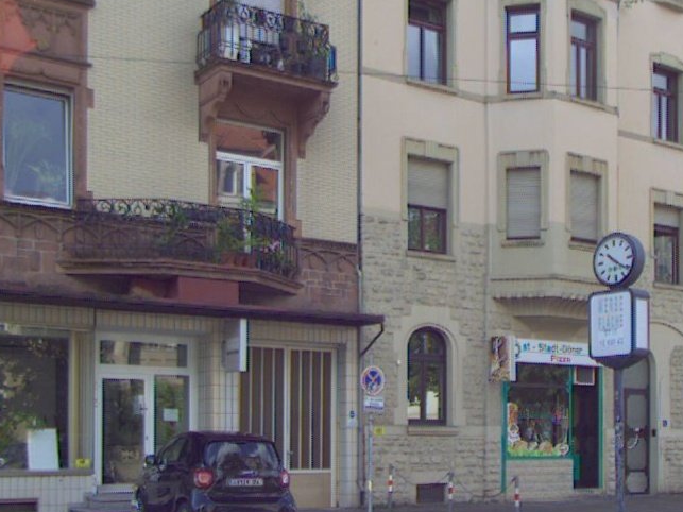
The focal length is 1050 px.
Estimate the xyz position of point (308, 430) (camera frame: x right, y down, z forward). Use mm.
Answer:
(-644, 3332, 20564)

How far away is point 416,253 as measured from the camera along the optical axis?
22.2 metres

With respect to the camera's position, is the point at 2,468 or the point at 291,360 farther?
the point at 291,360

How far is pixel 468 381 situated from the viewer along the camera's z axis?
22520 millimetres

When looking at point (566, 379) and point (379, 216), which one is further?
point (566, 379)

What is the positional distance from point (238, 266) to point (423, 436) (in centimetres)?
568

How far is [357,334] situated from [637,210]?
9.12 metres

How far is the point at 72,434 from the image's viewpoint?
1768 cm

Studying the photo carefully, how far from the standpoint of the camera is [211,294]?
1842cm

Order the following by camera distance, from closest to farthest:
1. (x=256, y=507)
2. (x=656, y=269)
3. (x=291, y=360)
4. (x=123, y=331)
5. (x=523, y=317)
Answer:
(x=256, y=507), (x=123, y=331), (x=291, y=360), (x=523, y=317), (x=656, y=269)

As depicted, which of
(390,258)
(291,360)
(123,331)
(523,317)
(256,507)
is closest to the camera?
(256,507)

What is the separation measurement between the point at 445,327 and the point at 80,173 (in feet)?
27.3

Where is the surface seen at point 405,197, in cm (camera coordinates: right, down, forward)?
(135, -117, 2252)

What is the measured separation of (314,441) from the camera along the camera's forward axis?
20.5m

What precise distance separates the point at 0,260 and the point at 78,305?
143 centimetres

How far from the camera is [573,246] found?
2319 centimetres

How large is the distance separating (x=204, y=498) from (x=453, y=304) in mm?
9805

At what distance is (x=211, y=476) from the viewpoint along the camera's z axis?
46.7 ft

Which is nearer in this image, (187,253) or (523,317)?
(187,253)

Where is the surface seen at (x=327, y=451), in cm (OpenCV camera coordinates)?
(-27, 376, 2068)

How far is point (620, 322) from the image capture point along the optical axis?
18785 mm

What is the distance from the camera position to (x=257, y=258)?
63.4 ft

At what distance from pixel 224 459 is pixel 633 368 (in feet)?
47.8
